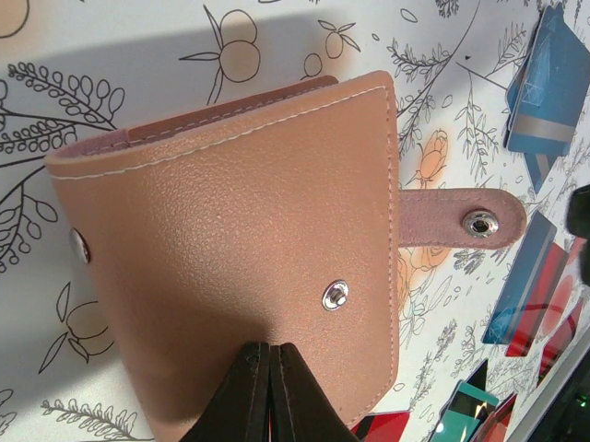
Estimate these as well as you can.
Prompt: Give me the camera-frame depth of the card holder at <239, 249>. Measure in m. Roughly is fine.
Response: 0.08 metres

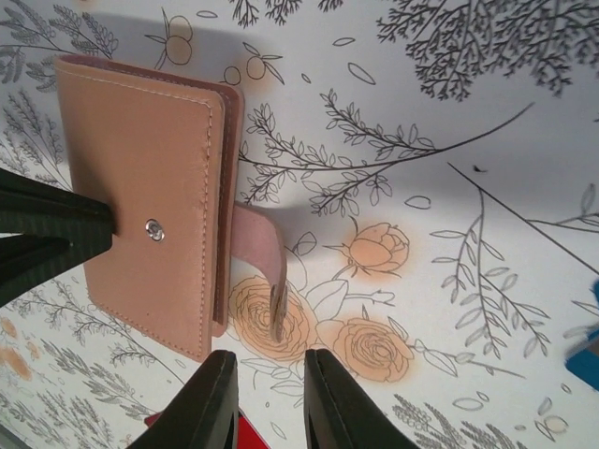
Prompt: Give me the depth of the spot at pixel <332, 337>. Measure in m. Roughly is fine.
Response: 0.15 metres

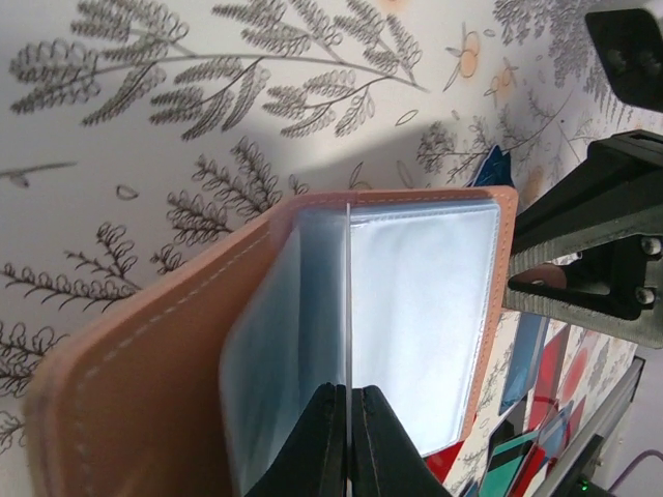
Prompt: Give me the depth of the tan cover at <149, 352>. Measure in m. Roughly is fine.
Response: 0.09 metres

